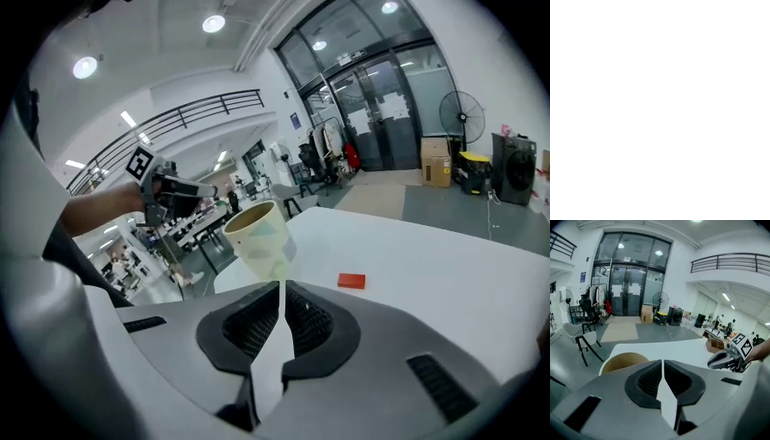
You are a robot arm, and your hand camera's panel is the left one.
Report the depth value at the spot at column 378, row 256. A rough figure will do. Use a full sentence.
In camera coordinates, the spot at column 378, row 256 has a depth of 285 millimetres.

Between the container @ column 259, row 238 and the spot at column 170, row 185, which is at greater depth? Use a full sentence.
Between the container @ column 259, row 238 and the spot at column 170, row 185, the object deeper in the scene is the container @ column 259, row 238.

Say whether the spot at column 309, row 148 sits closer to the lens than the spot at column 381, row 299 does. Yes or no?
No.

